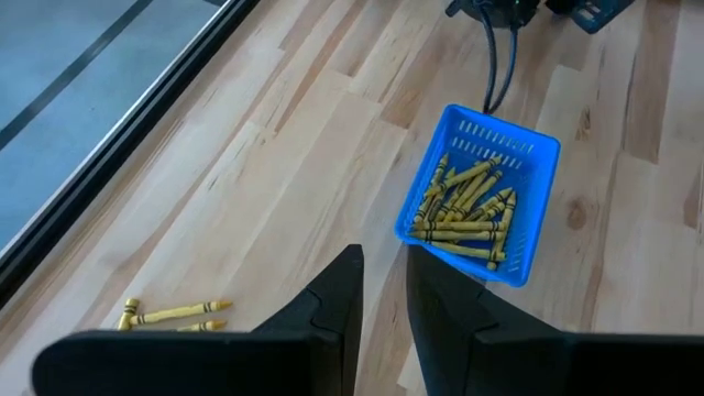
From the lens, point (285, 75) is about 0.450 meters away.
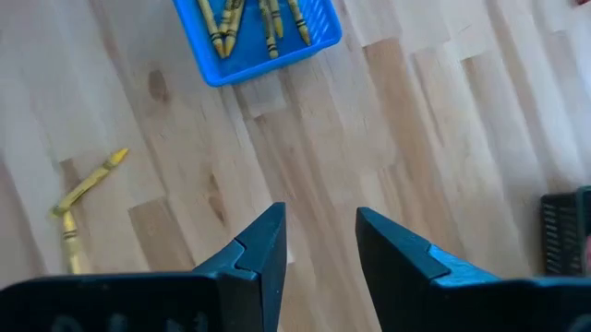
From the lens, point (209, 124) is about 0.287 meters away.
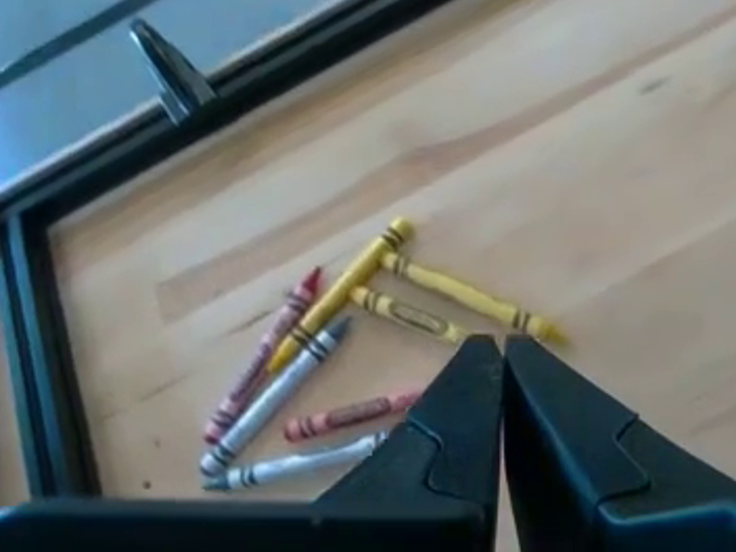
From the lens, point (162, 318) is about 0.349 meters away.
